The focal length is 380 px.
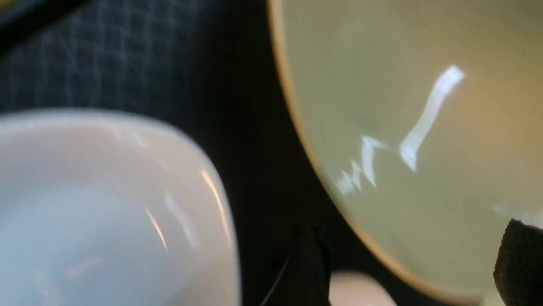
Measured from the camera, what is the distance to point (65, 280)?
159 millimetres

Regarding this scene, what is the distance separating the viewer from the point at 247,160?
20.8cm

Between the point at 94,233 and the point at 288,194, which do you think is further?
the point at 288,194

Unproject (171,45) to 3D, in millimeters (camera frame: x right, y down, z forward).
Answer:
(-52, -57, 196)

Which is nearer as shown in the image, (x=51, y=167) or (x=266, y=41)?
(x=51, y=167)

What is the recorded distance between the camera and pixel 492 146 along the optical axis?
0.23 metres

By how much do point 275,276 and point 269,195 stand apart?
0.144 feet

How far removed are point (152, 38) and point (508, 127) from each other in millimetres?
206

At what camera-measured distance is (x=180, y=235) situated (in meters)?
0.17

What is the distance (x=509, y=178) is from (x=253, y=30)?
0.544ft

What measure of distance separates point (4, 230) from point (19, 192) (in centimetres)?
1.6

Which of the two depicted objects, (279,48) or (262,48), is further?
(262,48)

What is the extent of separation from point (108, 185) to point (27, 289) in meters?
0.05

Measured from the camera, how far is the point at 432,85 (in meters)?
0.23

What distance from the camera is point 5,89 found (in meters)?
0.16

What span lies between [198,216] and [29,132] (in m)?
0.07

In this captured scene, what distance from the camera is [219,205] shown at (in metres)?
0.17

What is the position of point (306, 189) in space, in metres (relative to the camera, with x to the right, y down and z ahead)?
(0.019, 0.019, 0.222)

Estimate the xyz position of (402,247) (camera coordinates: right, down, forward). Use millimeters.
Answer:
(56, 39, 167)

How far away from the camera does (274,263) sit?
0.21 metres

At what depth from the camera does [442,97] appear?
0.769 feet
